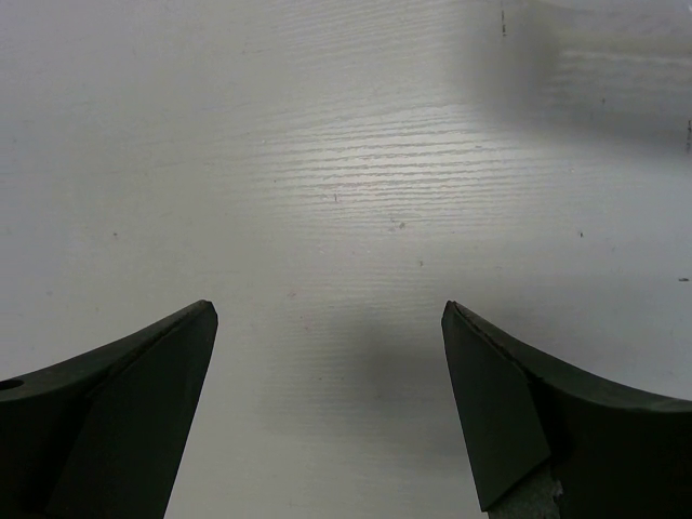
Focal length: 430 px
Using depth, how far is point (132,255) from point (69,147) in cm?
Straight line: 8.5 centimetres.
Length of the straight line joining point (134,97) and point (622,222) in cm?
28.8 centimetres
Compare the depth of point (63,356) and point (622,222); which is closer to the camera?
Point (622,222) is closer.
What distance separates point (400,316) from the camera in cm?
About 23.6 centimetres.
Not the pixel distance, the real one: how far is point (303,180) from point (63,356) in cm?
Looks like 21.0 centimetres.
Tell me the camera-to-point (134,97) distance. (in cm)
Roughly 26.4 centimetres.
